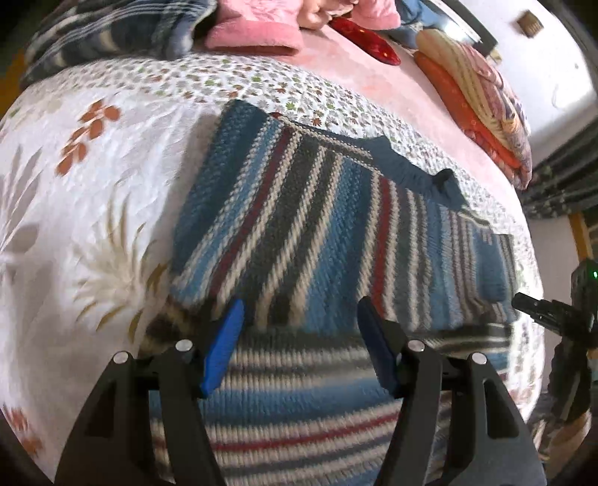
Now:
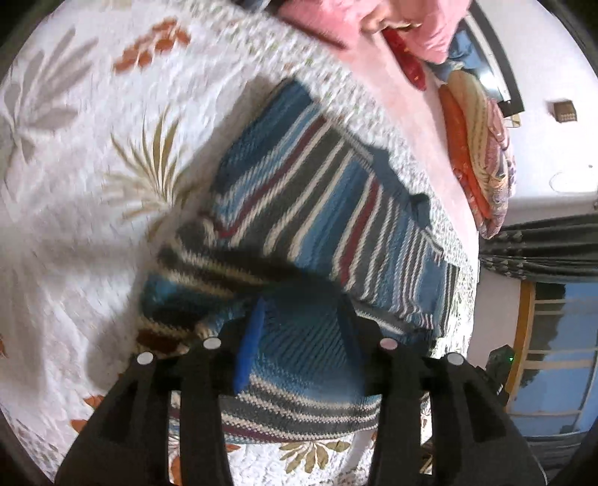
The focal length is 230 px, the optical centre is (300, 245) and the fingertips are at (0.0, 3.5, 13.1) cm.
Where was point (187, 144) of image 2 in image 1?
[142, 224]
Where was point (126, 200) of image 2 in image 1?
[98, 305]
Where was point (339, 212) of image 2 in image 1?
[349, 232]
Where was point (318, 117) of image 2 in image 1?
[282, 133]
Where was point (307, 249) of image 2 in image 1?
[318, 296]
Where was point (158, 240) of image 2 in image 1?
[137, 341]
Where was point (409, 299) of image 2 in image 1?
[471, 300]
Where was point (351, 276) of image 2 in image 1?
[388, 309]
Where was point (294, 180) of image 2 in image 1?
[274, 216]
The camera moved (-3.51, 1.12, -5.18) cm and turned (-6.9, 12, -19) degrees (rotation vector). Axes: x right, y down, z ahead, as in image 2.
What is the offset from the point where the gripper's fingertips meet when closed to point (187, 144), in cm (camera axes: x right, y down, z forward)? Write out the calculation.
Same point in image 1: (142, 224)
Lens distortion: too large to triangulate
Depth: about 16.2 cm
Right of the camera: about -9.4 cm
Down from the camera: about -8.4 cm
Offset = (right, down, depth) - fingertips = (-9.4, -8.4, 16.2) - (0.0, 3.5, 13.1) = (-9.4, -11.9, 3.1) cm
Would the fingertips close on that exact spot? no
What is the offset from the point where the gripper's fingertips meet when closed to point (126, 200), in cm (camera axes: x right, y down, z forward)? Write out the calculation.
Same point in image 1: (98, 305)
Lens distortion: too large to triangulate
Depth: about 13.0 cm
Right of the camera: about -12.7 cm
Down from the camera: about -3.3 cm
Offset = (right, down, depth) - fingertips = (-12.7, -3.3, 13.0) - (0.0, 3.5, 13.1) = (-12.7, -6.8, -0.1) cm
Would the fingertips close on that exact spot? no
